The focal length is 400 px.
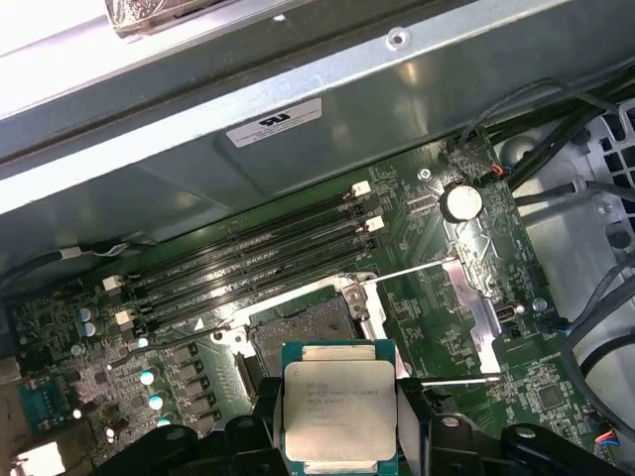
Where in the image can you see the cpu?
(339,417)

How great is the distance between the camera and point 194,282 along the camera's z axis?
231mm

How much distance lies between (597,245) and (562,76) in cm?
10.8

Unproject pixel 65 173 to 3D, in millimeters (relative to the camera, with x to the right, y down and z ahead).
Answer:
(-53, -15, 84)

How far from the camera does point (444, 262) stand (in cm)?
22.9

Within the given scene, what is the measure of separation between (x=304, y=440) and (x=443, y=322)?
0.11 metres

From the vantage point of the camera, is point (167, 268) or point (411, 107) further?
point (167, 268)

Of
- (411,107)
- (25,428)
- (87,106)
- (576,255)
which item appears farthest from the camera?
(576,255)

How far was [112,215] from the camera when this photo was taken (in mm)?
161

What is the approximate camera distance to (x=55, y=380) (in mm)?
231

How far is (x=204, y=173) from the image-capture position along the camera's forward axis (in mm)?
141

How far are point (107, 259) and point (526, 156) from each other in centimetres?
25.7

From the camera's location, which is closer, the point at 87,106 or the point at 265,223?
the point at 87,106

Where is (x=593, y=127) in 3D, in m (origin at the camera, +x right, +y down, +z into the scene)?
(0.167, -0.069, 0.233)

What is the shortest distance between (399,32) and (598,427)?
251 millimetres

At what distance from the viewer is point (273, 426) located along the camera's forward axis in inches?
4.72

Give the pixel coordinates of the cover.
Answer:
(478, 312)

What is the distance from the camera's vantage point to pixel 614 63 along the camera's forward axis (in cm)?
21.5

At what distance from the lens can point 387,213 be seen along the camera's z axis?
231mm
